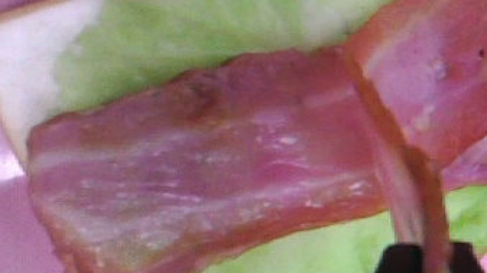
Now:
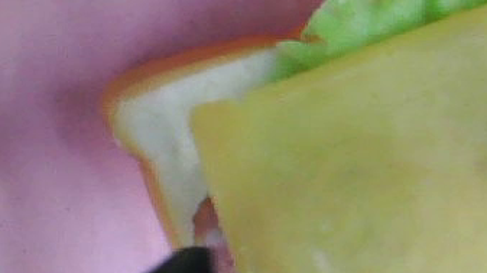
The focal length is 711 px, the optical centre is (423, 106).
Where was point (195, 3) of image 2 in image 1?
out of view
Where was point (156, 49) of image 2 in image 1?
[14, 6]
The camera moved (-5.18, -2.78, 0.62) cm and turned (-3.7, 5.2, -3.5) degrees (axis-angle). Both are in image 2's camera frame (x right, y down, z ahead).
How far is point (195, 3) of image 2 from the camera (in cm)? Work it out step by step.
Same point in image 1: out of view, so can't triangulate
Estimated depth ≈ 15.1 cm
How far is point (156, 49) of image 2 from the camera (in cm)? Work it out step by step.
Same point in image 1: (14, 6)
Lens distortion: too large to triangulate
Estimated depth ≈ 14.9 cm
